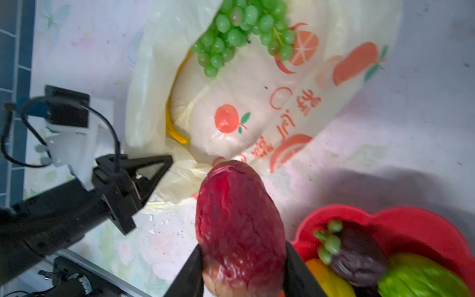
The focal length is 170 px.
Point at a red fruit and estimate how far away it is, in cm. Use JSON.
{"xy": [240, 226], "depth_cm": 7.7}
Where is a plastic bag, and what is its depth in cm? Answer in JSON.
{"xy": [274, 100], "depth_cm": 25.1}
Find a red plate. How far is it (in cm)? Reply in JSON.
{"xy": [404, 229], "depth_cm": 19.2}
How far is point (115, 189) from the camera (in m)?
0.174
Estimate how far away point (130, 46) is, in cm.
32.7
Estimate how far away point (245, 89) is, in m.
0.263
